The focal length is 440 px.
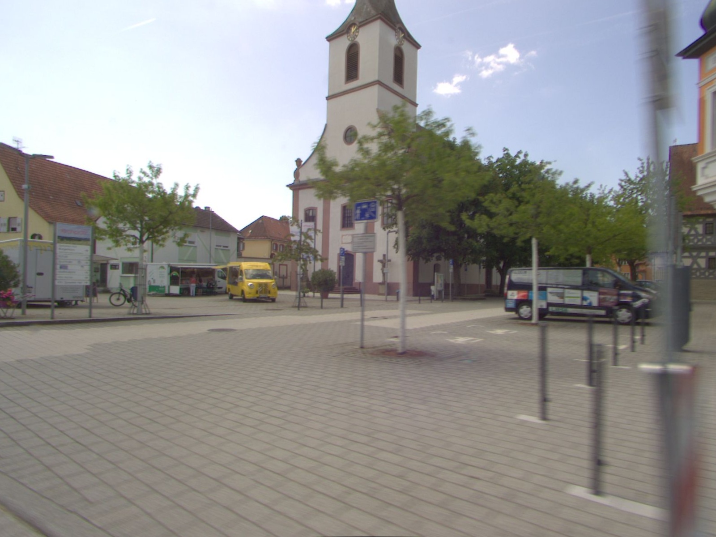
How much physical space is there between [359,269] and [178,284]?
16.6 meters

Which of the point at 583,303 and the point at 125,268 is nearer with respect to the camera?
the point at 583,303

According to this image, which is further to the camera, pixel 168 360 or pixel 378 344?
pixel 378 344

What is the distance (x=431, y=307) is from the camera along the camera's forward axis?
84.3 ft

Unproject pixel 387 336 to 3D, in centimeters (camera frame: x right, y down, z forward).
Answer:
(85, 183, 1227)

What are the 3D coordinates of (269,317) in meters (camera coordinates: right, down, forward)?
(-3.43, 1.83, 17.07)

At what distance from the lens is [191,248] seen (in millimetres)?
40024

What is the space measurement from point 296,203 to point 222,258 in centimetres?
1060

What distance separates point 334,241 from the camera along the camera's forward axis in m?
45.6

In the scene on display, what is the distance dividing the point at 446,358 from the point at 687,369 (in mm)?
4088

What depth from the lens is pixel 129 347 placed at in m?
9.55

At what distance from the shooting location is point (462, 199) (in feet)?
28.9

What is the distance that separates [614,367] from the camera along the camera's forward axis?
7.72 metres

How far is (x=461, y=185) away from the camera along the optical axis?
7784 mm

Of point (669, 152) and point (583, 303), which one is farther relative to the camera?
point (583, 303)

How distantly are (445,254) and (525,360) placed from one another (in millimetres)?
26806

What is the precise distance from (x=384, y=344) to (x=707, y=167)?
1120cm

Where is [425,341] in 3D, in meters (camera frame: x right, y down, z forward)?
(1.71, 1.78, 11.06)

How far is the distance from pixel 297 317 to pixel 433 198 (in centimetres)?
1028

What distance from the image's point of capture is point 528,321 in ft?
54.5

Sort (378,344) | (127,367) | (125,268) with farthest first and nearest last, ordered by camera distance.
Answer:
(125,268) → (378,344) → (127,367)

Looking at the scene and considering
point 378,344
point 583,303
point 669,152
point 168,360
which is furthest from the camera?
point 583,303

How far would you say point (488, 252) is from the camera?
119ft
